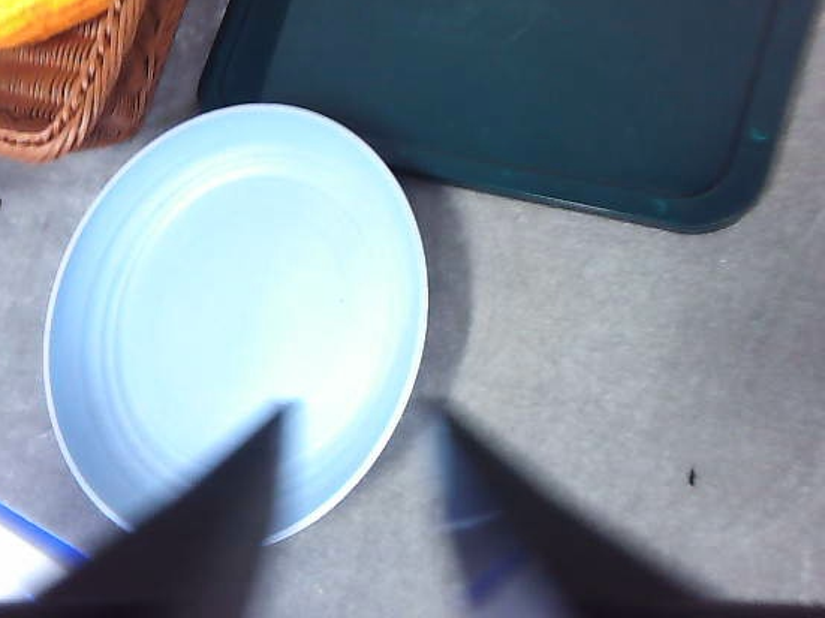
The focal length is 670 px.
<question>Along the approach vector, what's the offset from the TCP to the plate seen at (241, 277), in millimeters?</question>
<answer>195 mm</answer>
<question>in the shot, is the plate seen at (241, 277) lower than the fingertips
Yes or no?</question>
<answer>no</answer>
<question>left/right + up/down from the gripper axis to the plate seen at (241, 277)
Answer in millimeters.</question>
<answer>left 56 mm, down 55 mm</answer>
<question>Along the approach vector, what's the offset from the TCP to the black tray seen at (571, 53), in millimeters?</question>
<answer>189 mm</answer>
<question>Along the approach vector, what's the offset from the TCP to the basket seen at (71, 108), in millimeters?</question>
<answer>208 mm</answer>
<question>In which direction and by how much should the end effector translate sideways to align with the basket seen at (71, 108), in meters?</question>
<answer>left 0.131 m</answer>
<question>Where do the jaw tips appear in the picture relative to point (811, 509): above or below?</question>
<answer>above</answer>
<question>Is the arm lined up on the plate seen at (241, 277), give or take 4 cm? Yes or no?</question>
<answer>no</answer>
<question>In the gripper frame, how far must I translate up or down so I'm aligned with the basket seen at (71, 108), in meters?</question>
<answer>up 0.024 m</answer>
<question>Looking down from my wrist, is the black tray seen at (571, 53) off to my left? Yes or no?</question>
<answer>no</answer>
